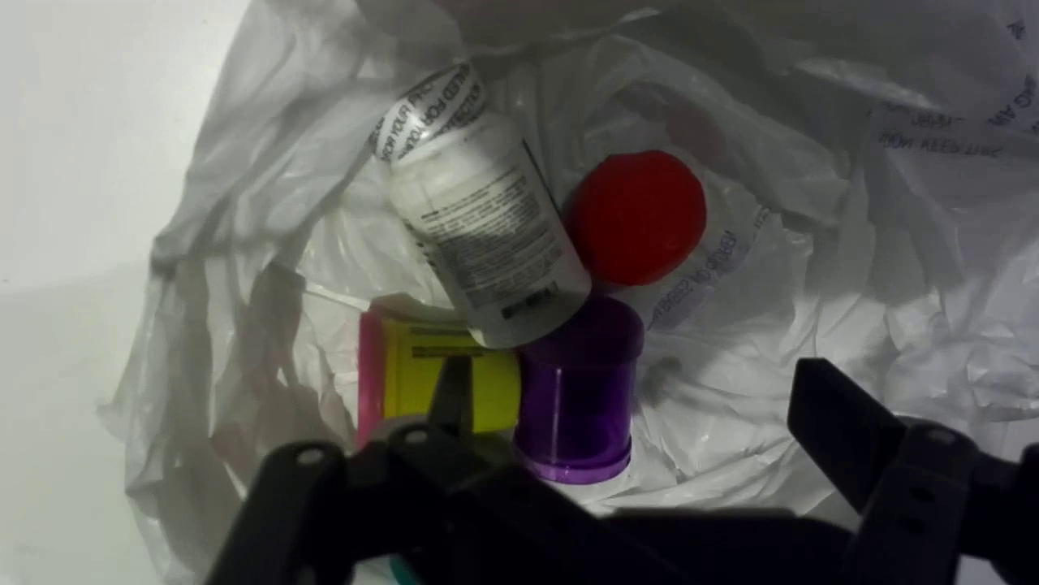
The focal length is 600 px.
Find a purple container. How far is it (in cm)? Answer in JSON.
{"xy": [571, 437], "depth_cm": 20.5}
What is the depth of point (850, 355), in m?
0.239
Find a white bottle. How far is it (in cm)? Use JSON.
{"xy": [471, 200], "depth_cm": 16.3}
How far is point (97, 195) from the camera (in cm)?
20.8
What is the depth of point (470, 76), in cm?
16.3
